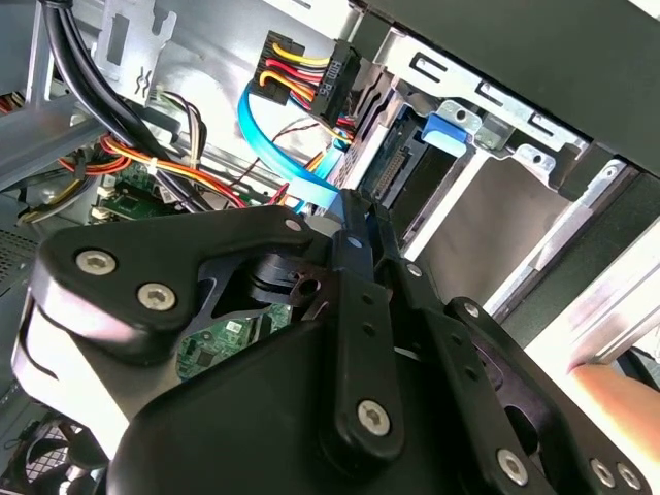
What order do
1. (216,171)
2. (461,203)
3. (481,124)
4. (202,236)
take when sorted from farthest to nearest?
(216,171)
(461,203)
(481,124)
(202,236)

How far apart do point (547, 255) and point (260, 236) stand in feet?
0.408

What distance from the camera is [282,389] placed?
0.071 metres

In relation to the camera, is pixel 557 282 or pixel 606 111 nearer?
pixel 606 111

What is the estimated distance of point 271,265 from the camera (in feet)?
0.355

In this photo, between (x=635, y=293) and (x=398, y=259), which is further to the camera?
(x=635, y=293)

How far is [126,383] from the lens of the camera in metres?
0.066

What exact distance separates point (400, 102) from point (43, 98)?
17.6 centimetres

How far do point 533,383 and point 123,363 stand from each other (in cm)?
9.0

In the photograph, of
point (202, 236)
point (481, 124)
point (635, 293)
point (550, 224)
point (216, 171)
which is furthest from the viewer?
point (635, 293)

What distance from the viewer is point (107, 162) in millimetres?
286

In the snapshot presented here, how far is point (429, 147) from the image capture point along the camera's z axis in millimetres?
160

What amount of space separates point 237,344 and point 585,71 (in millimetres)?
359

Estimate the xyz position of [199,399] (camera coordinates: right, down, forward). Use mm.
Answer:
(-20, 24, 63)

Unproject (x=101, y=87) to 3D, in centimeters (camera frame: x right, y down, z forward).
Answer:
(-10.4, -7.3, 18.5)

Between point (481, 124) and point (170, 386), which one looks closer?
point (170, 386)

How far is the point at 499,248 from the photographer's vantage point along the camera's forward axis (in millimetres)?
227

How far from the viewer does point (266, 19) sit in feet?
0.890

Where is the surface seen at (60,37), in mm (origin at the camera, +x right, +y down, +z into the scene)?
(-107, -83, 161)

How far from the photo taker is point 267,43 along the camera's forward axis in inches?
5.90

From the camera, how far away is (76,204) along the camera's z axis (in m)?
0.338

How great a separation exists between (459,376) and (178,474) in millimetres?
54

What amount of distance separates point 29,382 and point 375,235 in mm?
102
